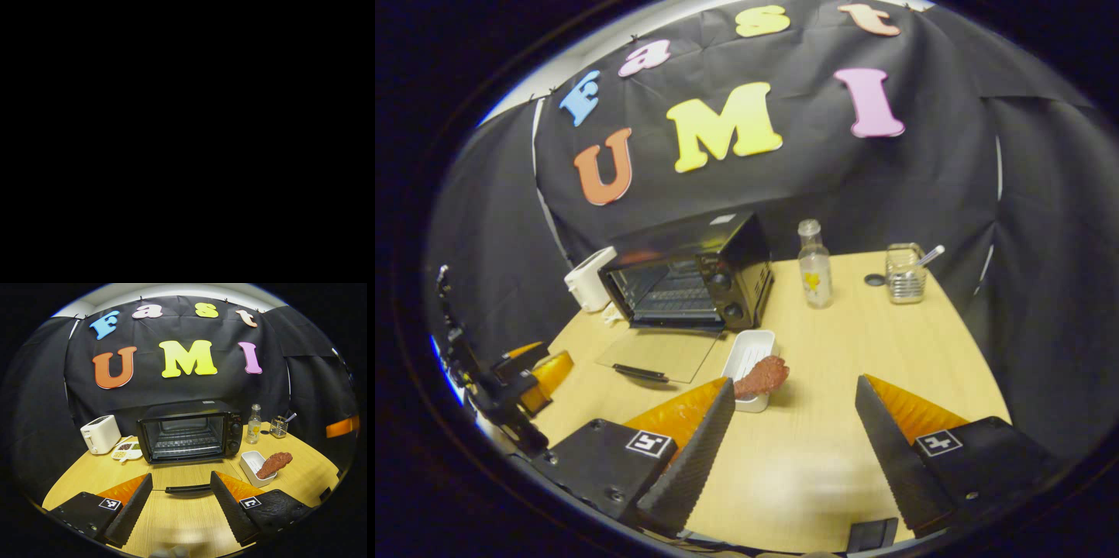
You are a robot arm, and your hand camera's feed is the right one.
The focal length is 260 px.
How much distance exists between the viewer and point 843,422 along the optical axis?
252 mm

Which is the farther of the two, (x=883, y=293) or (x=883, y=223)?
(x=883, y=223)

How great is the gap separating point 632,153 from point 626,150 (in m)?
0.043

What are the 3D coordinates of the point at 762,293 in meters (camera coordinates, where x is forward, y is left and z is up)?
(0.518, -0.033, -0.036)

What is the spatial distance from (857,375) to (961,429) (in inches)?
11.57

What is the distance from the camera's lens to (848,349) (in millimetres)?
365

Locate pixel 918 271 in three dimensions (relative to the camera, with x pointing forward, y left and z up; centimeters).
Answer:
(37.5, -31.4, 1.8)

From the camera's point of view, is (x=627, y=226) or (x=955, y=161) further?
(x=627, y=226)

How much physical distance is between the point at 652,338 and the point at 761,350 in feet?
0.958

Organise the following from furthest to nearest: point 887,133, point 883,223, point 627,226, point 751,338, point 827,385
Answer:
point 627,226, point 883,223, point 887,133, point 751,338, point 827,385

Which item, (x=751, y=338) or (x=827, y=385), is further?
(x=751, y=338)

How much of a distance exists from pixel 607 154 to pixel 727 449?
108.4cm

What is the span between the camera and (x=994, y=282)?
21.22 inches

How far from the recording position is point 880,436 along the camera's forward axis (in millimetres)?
79

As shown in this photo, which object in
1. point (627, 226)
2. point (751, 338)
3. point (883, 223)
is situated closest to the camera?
point (751, 338)

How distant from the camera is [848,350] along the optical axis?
0.361 meters

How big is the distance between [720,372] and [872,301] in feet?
1.111

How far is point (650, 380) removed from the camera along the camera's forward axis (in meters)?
0.380

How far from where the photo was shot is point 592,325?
70.1 cm

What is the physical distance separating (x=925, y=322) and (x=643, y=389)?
54.9 cm

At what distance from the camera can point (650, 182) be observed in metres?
0.784

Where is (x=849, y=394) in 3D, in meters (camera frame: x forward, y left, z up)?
(0.287, -0.137, -0.185)

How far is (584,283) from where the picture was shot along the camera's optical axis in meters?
0.721
